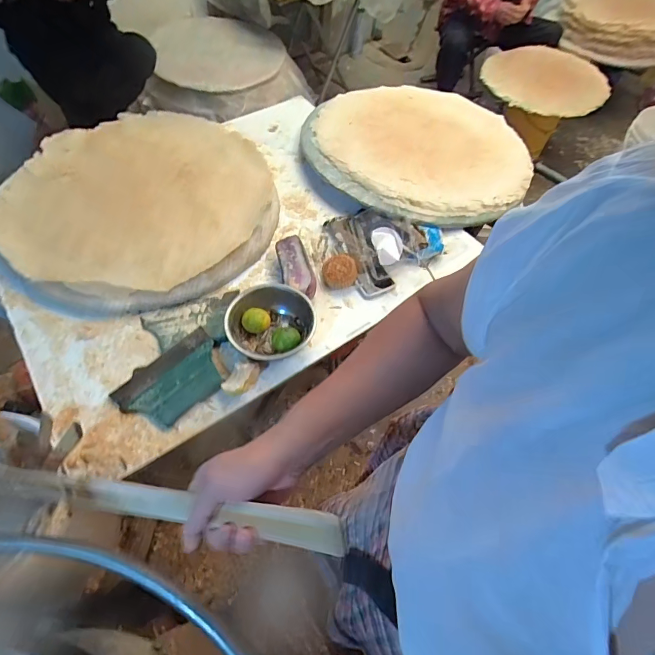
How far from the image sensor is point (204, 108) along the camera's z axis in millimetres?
1732

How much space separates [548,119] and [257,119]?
155.3 cm

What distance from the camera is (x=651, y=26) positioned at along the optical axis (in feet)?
6.25

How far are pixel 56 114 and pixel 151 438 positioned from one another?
69.59 inches

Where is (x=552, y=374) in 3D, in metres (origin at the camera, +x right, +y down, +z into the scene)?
(0.112, 0.023, 0.201)

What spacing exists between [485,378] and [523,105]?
6.548 feet

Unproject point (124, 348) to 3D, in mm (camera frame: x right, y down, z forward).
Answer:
(-390, 40, 776)

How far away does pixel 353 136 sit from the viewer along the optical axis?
113.6 cm

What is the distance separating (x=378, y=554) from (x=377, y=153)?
37.91 inches

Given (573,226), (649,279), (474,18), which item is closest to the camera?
(649,279)

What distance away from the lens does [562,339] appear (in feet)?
0.65

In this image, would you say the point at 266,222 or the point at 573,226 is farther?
the point at 266,222

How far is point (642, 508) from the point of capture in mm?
146

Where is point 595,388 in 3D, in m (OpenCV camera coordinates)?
(0.124, 0.028, 0.187)

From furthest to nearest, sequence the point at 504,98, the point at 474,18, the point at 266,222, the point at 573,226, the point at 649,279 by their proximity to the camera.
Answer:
the point at 474,18 > the point at 504,98 > the point at 266,222 > the point at 573,226 > the point at 649,279

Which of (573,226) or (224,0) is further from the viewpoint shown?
(224,0)

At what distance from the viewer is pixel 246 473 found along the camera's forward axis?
34.9 cm

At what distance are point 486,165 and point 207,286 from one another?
862mm

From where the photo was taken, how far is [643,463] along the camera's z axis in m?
0.15

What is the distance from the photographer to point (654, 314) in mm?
172

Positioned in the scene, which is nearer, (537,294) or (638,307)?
(638,307)

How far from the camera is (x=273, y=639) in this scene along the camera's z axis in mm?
1067

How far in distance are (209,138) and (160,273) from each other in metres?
0.49
